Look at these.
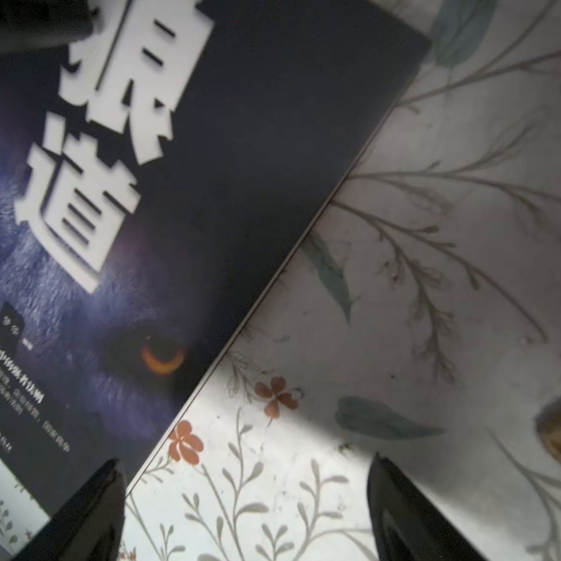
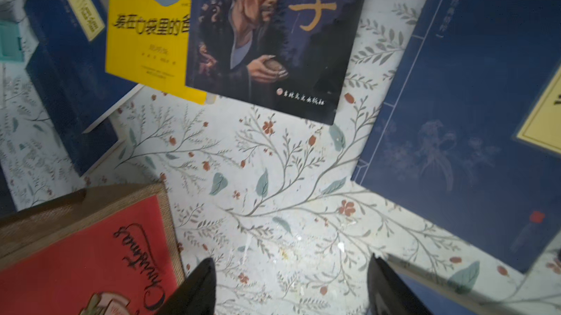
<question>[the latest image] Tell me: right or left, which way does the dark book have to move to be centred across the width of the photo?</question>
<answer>left</answer>
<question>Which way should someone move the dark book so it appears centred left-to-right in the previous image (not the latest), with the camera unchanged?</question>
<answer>right</answer>
